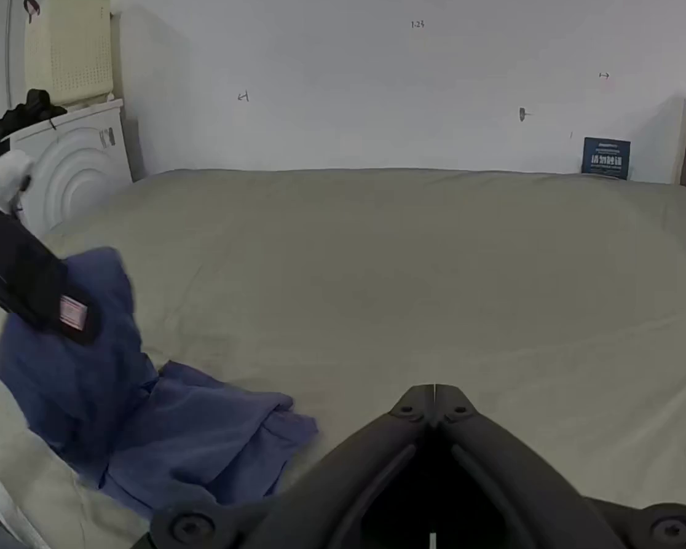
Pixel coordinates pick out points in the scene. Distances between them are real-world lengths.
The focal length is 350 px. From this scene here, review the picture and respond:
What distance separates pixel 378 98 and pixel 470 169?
388mm

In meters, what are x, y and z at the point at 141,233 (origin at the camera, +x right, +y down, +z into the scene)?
(-0.499, -0.082, 0.778)

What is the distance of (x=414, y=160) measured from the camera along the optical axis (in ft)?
3.591

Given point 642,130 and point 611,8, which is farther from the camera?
point 642,130

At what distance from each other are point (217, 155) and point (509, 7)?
1188mm

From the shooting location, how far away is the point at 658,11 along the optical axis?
1.782ft

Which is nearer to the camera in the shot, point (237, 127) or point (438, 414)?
point (438, 414)

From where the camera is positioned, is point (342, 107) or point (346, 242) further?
point (342, 107)

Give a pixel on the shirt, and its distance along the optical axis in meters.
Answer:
(193,431), 0.259 meters

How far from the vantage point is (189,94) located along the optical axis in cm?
122.6

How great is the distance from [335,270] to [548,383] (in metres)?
0.343

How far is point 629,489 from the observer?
0.182 m

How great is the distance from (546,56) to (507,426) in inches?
41.55

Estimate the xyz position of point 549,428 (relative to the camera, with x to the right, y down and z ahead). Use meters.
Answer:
(0.174, 0.146, 0.256)

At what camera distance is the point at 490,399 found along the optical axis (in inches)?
11.81

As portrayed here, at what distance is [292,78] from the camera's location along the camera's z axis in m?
1.077

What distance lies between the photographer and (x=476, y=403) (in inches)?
11.82

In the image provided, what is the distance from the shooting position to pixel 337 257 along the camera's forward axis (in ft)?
1.889
